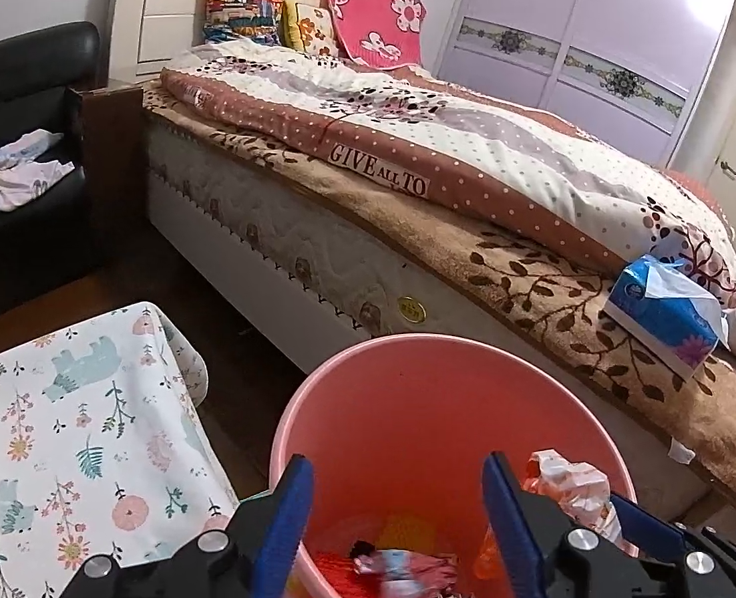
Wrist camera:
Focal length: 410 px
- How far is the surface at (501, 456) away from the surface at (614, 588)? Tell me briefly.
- Straight line: 58 millimetres.
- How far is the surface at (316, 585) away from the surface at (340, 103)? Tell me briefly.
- Straight line: 816 millimetres.
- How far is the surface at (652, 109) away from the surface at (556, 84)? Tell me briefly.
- Straight line: 655 millimetres.
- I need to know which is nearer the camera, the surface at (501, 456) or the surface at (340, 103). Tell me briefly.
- The surface at (501, 456) sits closer.
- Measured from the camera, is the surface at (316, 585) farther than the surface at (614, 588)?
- Yes
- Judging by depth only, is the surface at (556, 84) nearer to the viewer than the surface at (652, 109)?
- No
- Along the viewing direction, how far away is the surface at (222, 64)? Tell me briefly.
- Roughly 1045 millimetres from the viewpoint.
